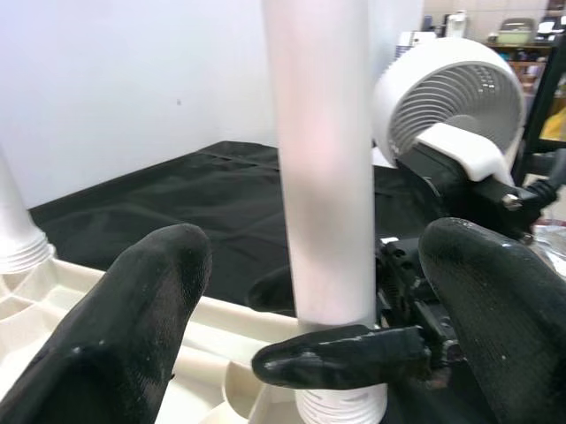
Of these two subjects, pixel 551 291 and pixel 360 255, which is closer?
pixel 551 291

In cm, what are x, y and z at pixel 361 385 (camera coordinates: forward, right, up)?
(14.3, 3.1, -7.0)

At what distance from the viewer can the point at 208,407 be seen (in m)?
0.226

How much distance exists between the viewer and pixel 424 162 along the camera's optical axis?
0.600 ft

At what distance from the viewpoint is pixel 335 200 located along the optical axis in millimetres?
137

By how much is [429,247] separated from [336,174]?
0.047 m

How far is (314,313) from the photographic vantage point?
153 mm

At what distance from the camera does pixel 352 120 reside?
13.0cm

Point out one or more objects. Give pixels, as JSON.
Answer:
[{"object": "white fan", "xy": [452, 97]}]

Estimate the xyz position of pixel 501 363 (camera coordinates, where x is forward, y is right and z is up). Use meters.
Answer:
(0.073, 0.044, -0.031)

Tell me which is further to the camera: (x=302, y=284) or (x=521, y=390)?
(x=302, y=284)

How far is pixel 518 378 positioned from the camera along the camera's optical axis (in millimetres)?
68

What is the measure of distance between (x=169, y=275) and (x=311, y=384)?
92 millimetres

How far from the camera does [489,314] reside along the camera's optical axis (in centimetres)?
7.5

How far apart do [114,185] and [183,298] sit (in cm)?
58.0

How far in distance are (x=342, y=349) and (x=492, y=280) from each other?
8.1 centimetres

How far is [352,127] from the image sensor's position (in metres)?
0.131

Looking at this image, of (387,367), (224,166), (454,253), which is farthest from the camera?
(224,166)
